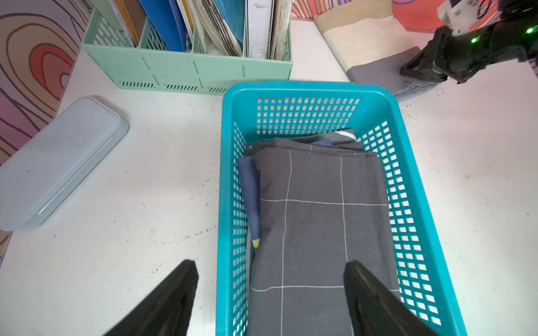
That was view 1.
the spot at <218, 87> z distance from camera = 35.9 cm
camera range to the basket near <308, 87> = 27.8 cm
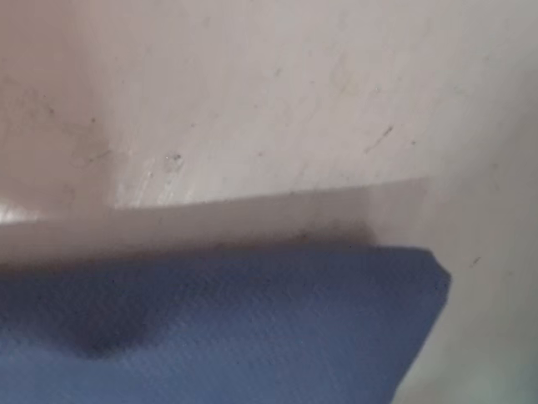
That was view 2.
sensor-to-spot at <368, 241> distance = 14.9 cm
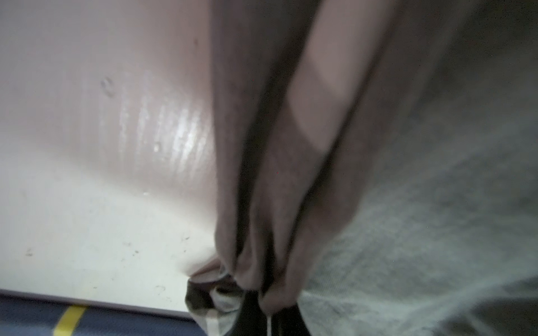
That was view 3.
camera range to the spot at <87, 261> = 9.0 cm
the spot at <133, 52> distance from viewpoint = 4.1 cm
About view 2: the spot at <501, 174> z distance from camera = 15.5 cm
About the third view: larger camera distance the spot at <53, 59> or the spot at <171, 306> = the spot at <171, 306>
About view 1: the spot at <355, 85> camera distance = 28.9 cm
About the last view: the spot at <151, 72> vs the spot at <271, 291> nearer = the spot at <151, 72>
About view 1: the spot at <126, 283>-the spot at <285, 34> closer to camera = the spot at <126, 283>
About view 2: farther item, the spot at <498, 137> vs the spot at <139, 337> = the spot at <498, 137>
